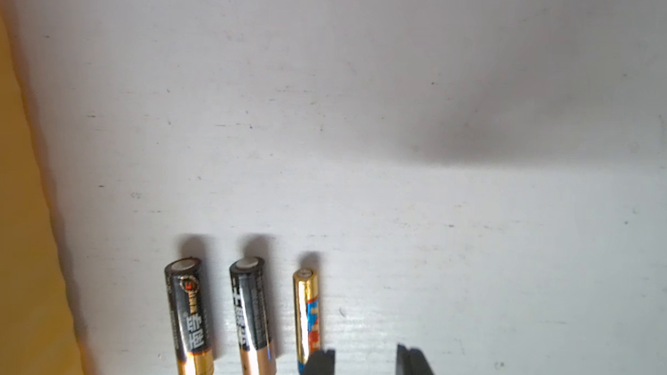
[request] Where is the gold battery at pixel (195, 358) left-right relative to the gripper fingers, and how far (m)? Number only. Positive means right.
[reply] -0.068
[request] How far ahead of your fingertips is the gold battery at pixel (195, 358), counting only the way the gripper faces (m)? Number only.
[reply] 0.037
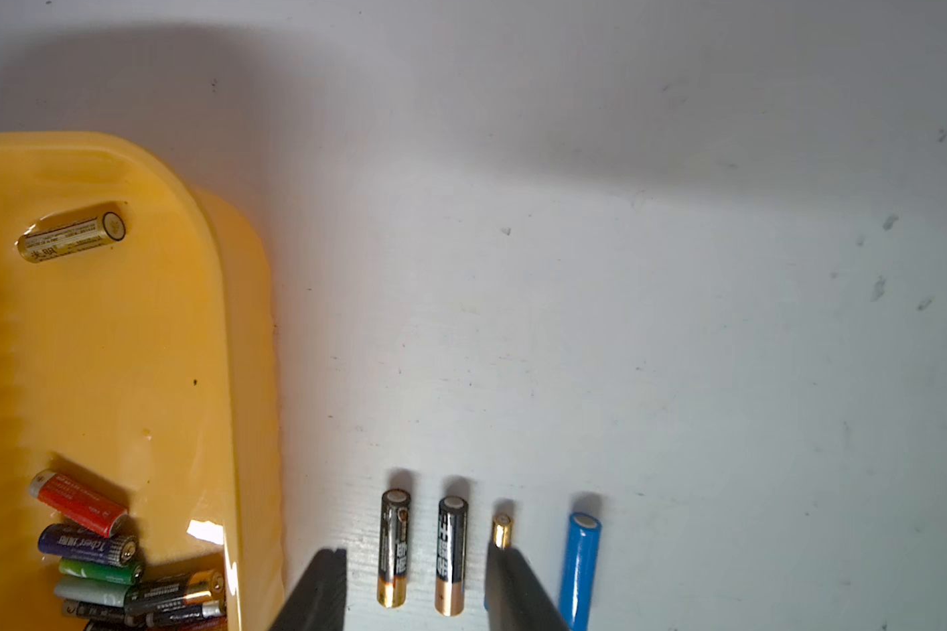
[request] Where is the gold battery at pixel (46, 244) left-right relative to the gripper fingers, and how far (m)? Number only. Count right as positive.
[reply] -0.172
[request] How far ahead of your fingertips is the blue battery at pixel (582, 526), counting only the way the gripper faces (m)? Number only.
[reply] 0.076
